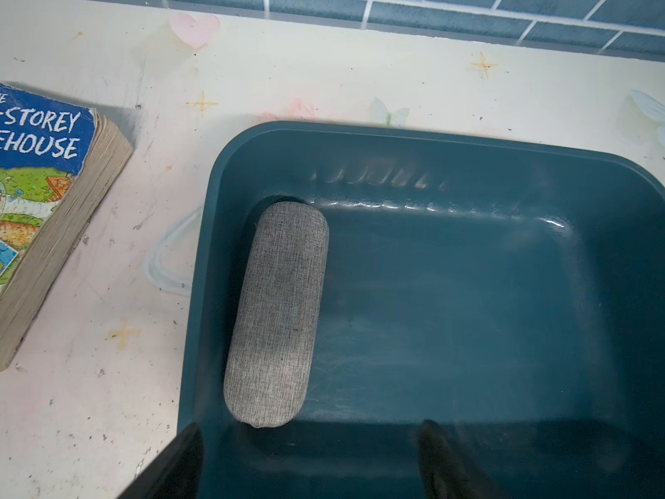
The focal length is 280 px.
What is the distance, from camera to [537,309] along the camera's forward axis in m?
0.266

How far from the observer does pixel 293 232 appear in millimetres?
217

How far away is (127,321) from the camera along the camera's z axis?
20.9 cm

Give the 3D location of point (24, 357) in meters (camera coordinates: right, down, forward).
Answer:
(-0.234, 0.076, 0.190)

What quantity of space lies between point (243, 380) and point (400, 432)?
0.129 metres

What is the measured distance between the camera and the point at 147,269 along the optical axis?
22.4 centimetres

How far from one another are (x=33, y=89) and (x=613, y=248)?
0.548m

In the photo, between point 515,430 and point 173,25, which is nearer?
point 515,430

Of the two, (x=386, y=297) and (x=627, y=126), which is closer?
(x=386, y=297)

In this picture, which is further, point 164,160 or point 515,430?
point 164,160

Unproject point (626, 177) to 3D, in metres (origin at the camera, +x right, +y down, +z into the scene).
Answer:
(0.228, -0.052, 0.241)

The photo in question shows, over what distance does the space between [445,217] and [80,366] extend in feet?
1.087

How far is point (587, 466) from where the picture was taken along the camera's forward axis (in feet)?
0.750

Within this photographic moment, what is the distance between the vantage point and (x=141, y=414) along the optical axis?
0.192m

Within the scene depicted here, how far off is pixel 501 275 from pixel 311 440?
215mm

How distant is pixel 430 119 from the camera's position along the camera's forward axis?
31.9 cm

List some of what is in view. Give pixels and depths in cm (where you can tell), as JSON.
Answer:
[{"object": "paperback book", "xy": [6, 206], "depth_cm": 19.1}, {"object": "dark teal storage box", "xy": [482, 142]}, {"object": "tub", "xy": [438, 144], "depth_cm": 22.0}, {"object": "table", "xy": [114, 389], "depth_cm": 19.4}, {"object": "grey glasses case", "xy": [279, 315]}]

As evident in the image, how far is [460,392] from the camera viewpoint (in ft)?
0.756
